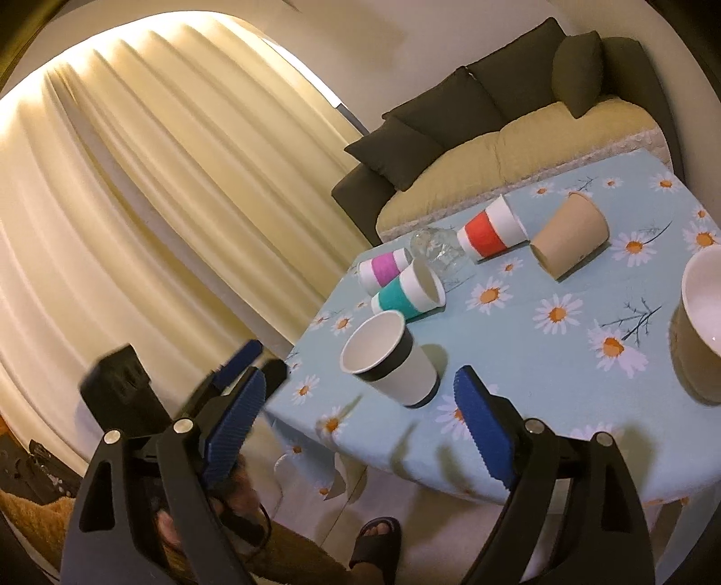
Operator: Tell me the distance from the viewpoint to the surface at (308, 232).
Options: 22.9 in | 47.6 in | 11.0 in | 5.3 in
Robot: 47.6 in
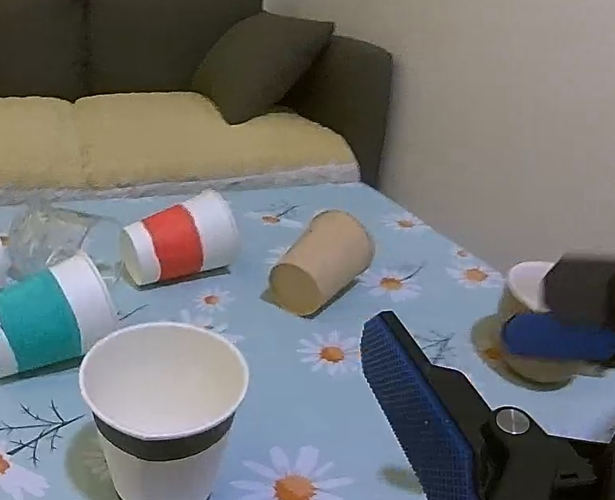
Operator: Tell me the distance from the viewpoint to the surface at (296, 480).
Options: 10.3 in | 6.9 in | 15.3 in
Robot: 10.3 in
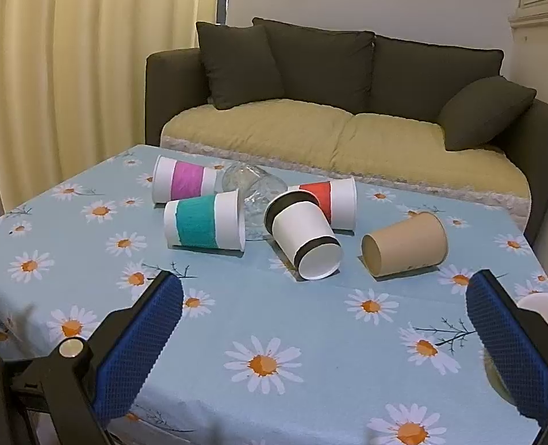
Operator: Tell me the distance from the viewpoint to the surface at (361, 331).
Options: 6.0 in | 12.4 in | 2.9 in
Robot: 12.4 in
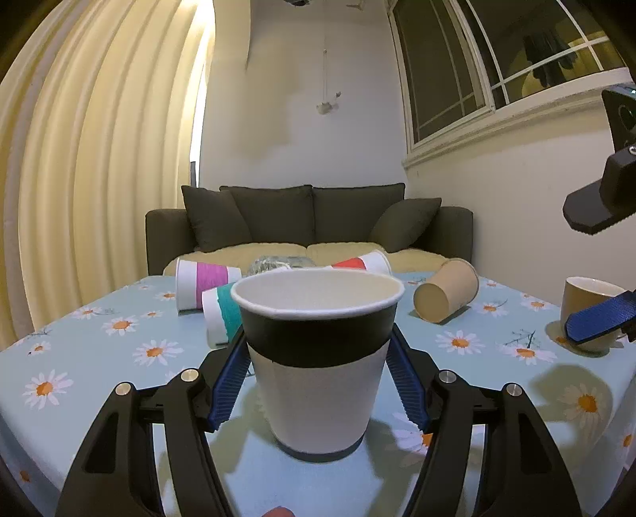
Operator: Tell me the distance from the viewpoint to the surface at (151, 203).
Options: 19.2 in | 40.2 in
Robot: 40.2 in
